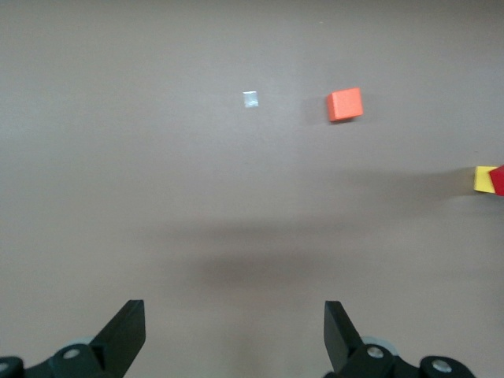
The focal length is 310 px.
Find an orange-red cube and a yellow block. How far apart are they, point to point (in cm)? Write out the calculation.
Orange-red cube: pixel (343, 102), depth ≈ 54.5 cm
Yellow block: pixel (483, 184), depth ≈ 59.8 cm
Offset in the image plane ≈ 32.8 cm
Depth offset = 59.8 - 54.5 = 5.3 cm
Total distance = sqrt(offset in the image plane^2 + depth offset^2) = sqrt(32.8^2 + 5.3^2) = 33.2 cm
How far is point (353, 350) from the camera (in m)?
0.113
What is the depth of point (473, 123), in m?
0.603
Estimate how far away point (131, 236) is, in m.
0.630
